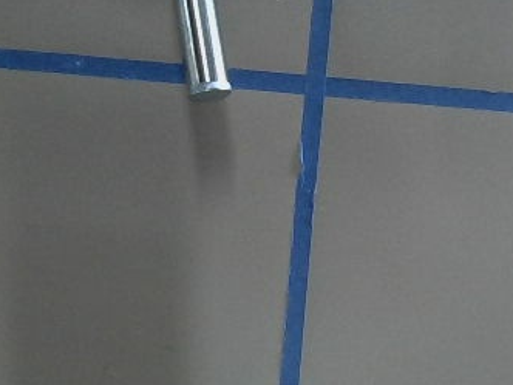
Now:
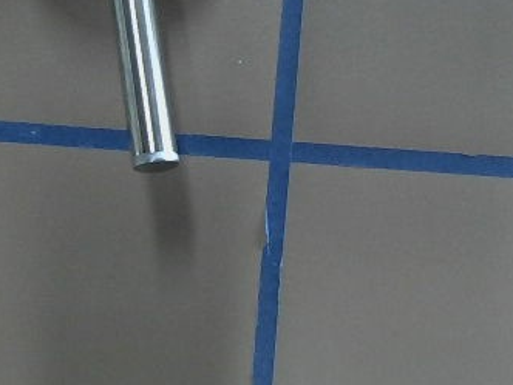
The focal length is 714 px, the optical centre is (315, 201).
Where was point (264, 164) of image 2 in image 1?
[300, 97]
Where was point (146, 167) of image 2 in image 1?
[199, 96]
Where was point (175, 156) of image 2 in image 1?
[228, 86]
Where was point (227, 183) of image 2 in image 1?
[265, 115]
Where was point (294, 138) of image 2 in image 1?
[328, 73]
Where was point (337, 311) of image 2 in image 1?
[366, 235]
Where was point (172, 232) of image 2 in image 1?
[212, 161]
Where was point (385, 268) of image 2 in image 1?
[411, 196]
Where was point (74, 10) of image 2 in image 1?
out of view
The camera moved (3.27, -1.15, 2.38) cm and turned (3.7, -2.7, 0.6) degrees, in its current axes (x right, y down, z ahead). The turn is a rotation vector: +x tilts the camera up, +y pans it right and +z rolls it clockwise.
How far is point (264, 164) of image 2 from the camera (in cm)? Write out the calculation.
Same point in image 1: (300, 97)
Lens distortion: small
With the camera's turn undone = (300, 97) rotated by (-3.7, 2.7, -0.6) degrees = (333, 144)
Shift in x = 333 − 264 = 69 px
Pixels from centre = 333 − 315 = 18 px
Depth = (focal length × move right − pixels from centre × move ahead) / shift = (714 × 3.27 − 18 × 2.38) / 69 = (2334.78 − 42.84) / 69 = 2291.94 / 69 = 33.2 cm
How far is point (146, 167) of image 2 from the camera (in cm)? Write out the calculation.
Same point in image 1: (199, 96)
Lens distortion: small
With the camera's turn undone = (199, 96) rotated by (-3.7, 2.7, -0.6) degrees = (233, 144)
Shift in x = 233 − 146 = 87 px
Pixels from centre = 233 − 315 = -82 px
Depth = (focal length × move right − pixels from centre × move ahead) / shift = (714 × 3.27 − (-82) × 2.38) / 87 = (2334.78 − (-195.16)) / 87 = 2529.94 / 87 = 29.1 cm
